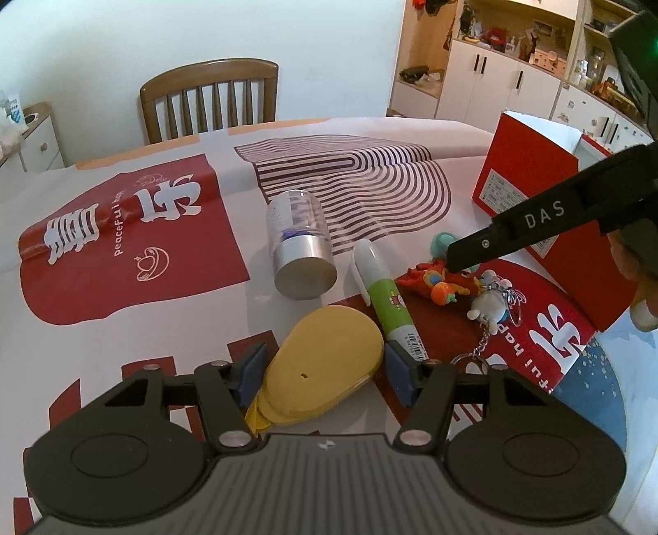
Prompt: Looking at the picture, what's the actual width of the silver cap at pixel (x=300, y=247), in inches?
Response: 1.4 inches

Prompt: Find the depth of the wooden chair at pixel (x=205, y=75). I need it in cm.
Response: 76.9 centimetres

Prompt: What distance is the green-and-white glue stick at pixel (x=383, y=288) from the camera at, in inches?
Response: 7.4 inches

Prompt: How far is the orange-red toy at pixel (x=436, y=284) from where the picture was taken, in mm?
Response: 190 millimetres

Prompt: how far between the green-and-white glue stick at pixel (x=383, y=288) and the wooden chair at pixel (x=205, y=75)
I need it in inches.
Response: 37.5 inches

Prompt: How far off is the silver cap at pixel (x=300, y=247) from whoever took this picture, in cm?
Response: 17.8 centimetres

